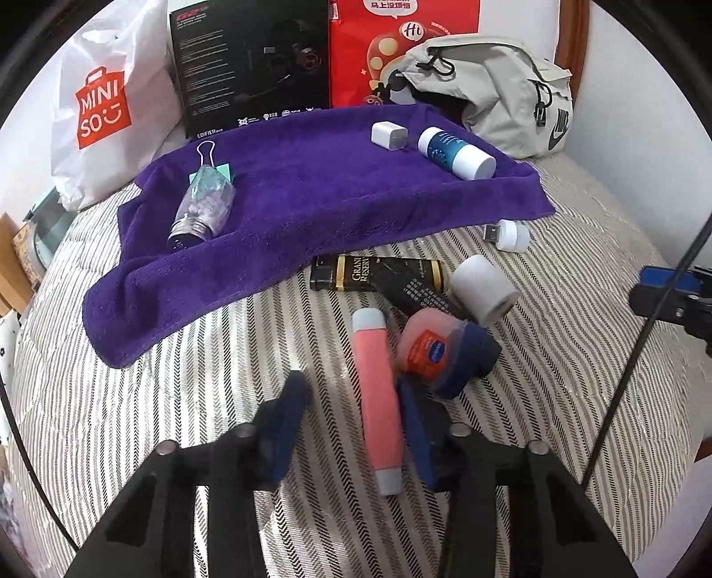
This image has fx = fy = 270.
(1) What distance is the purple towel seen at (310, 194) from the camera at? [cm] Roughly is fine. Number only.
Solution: 20
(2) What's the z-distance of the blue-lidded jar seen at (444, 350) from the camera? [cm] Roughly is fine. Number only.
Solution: 11
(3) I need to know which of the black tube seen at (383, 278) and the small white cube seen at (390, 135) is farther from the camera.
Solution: small white cube
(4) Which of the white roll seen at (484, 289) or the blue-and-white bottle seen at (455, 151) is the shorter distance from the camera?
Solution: white roll
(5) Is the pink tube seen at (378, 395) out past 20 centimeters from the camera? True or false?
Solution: false
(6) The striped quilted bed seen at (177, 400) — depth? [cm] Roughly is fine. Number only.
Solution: 12
